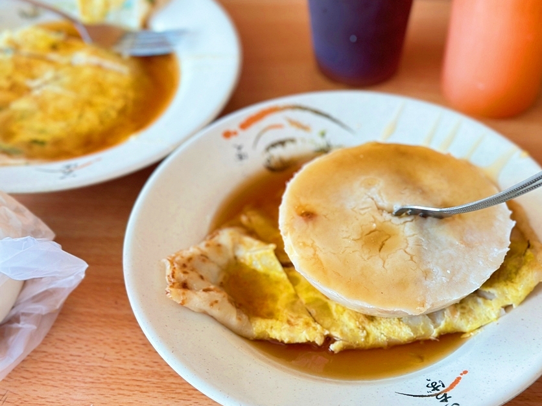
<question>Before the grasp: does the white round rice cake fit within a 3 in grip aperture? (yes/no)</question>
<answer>No</answer>
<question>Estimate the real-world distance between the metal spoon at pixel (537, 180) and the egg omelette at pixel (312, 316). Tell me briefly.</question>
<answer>About 4.8 in apart.</answer>
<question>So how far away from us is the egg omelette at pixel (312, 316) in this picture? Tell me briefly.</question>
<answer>Close to 14.0 in.</answer>
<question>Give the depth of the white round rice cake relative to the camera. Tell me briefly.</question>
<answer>I'd estimate 13.4 in.</answer>
